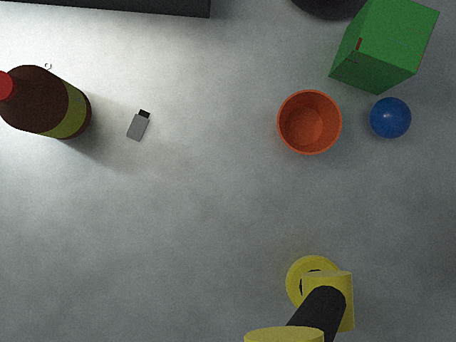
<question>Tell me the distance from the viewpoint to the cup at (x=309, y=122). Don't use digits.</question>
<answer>One hundred three centimetres.</answer>
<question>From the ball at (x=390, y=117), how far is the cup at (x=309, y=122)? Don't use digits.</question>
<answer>Eleven centimetres.</answer>
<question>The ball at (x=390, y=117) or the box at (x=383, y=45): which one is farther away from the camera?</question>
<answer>The ball.</answer>
